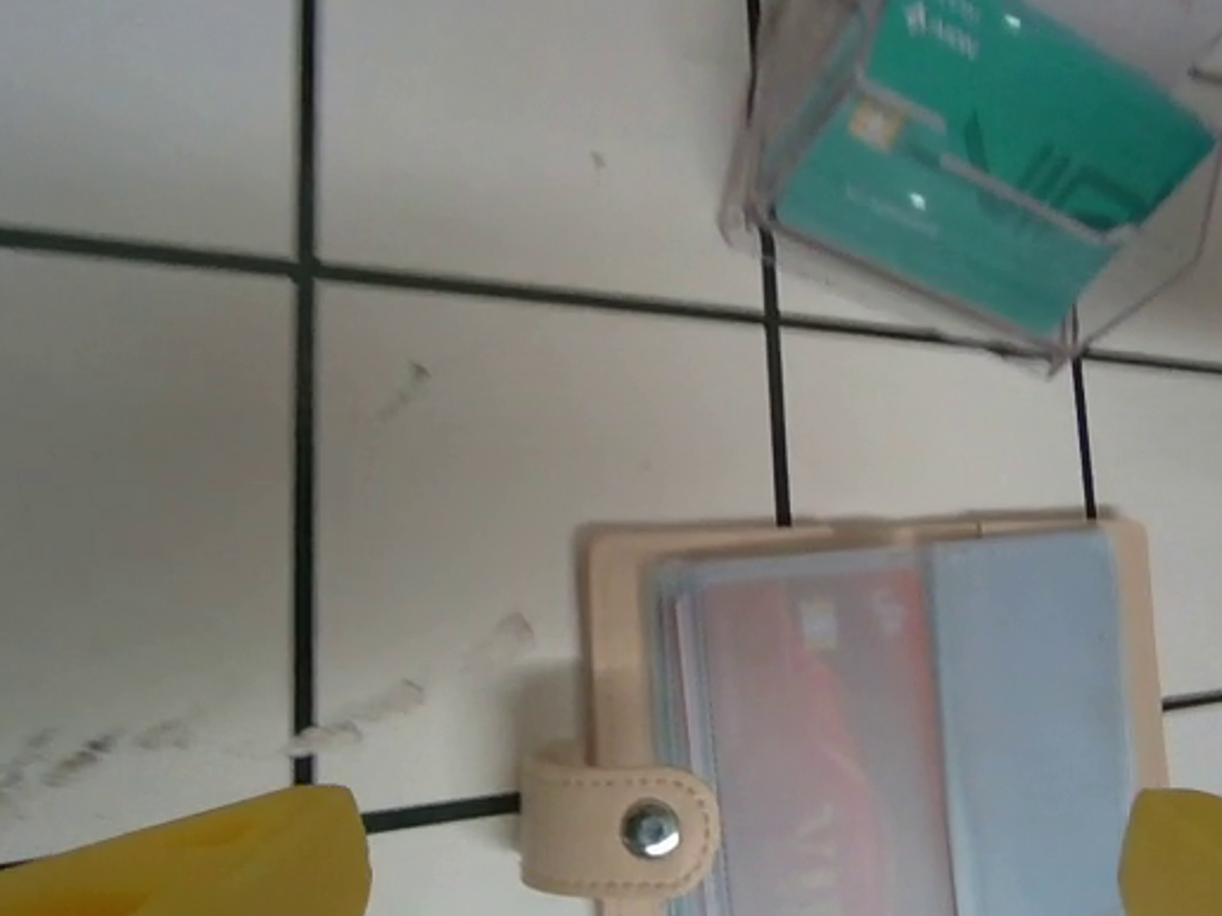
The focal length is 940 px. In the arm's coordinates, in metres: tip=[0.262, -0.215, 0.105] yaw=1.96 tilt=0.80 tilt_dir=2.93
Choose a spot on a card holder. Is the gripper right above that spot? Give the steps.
Card holder: at (618, 827)
Spot straight below the gripper: (488, 750)
Error right in the image ≈ 0.015 m
Error up in the image ≈ -0.011 m
Image right, in the arm's axes = (cos(yaw), sin(yaw)) = (cos(1.96), sin(1.96)) = (-0.379, 0.925)
Image up, in the arm's axes = (-sin(yaw), cos(yaw)) = (-0.925, -0.379)
Move = error right * image right + error up * image up = 0.015 * (-0.379, 0.925) + (-0.011) * (-0.925, -0.379) = (0.004, 0.018) m
Goal = tip + move = (0.262, -0.215) + (0.004, 0.018) = (0.266, -0.197) m
Length of the move = sqrt(0.004^2 + 0.018^2) = 0.018 m
Lined up (within 0.02 m)? 0.018 < 0.02, so yes
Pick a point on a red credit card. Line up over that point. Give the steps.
Red credit card: at (817, 644)
Spot straight below the gripper: (488, 750)
Error right in the image ≈ 0.068 m
Error up in the image ≈ 0.021 m
Image right, in the arm's axes = (cos(yaw), sin(yaw)) = (cos(1.96), sin(1.96)) = (-0.379, 0.925)
Image up, in the arm's axes = (-sin(yaw), cos(yaw)) = (-0.925, -0.379)
Move = error right * image right + error up * image up = 0.068 * (-0.379, 0.925) + 0.021 * (-0.925, -0.379) = (-0.045, 0.055) m
Goal = tip + move = (0.262, -0.215) + (-0.045, 0.055) = (0.217, -0.160) m
Length of the move = sqrt((-0.045)^2 + 0.055^2) = 0.071 m
Already lined up (within 0.02 m)? 0.071 >= 0.02, so no
